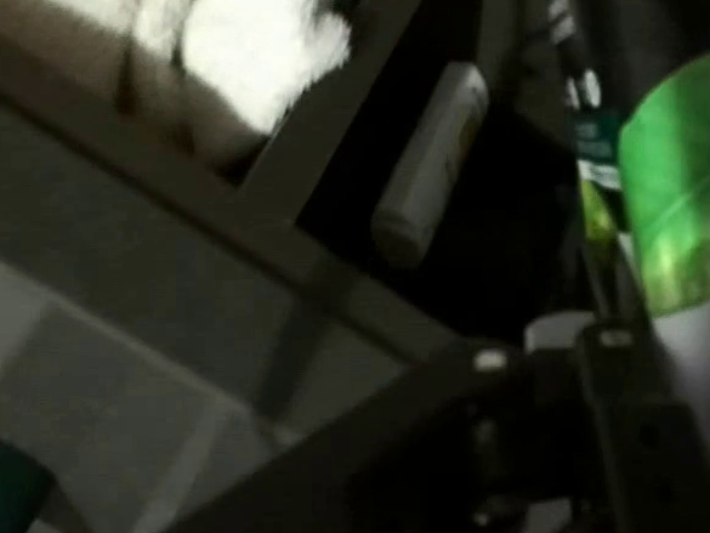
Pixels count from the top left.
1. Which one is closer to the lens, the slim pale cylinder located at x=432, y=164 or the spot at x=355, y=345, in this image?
the spot at x=355, y=345
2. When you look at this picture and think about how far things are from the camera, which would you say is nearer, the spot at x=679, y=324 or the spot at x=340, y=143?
the spot at x=679, y=324
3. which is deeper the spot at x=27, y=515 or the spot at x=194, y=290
the spot at x=27, y=515
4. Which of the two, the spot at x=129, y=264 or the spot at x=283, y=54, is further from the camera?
the spot at x=283, y=54
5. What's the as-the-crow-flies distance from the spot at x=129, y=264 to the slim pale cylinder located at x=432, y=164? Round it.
approximately 9 inches
